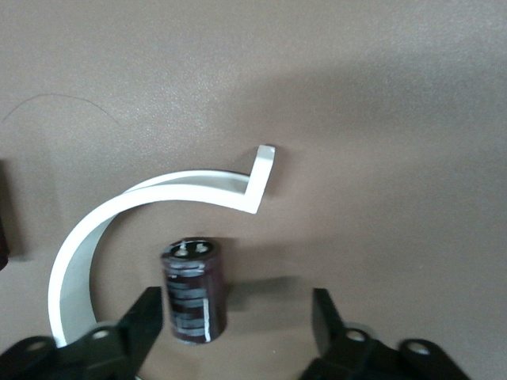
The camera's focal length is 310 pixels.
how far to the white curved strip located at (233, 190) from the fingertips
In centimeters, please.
7
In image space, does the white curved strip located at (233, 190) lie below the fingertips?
no
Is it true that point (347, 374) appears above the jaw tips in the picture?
no
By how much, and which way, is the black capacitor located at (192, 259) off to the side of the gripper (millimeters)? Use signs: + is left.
18
